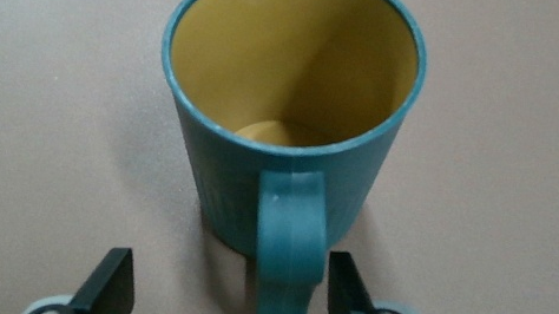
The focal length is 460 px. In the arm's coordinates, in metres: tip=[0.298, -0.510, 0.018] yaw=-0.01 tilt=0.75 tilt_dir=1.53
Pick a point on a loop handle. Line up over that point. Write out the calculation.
Loop handle: at (290, 241)
Going straight down, the gripper lands at: (233, 306)
Gap right in the image ≈ 0.018 m
Gap up in the image ≈ -0.006 m (measured in the arm's xy plane; from this camera angle, the point appears above the landing spot)
Image right, in the arm's axes = (cos(yaw), sin(yaw)) = (cos(-0.01), sin(-0.01)) = (1.000, -0.010)
Image up, in the arm's axes = (-sin(yaw), cos(yaw)) = (0.010, 1.000)
Move = gap right * image right + gap up * image up = 0.018 * (1.000, -0.010) + (-0.006) * (0.010, 1.000) = (0.018, -0.006) m
Target = tip + move = (0.298, -0.510) + (0.018, -0.006) = (0.316, -0.516) m
Length of the move = sqrt(0.018^2 + (-0.006)^2) = 0.019 m
Lined up already (within 0.02 m)? 0.019 < 0.02, so yes
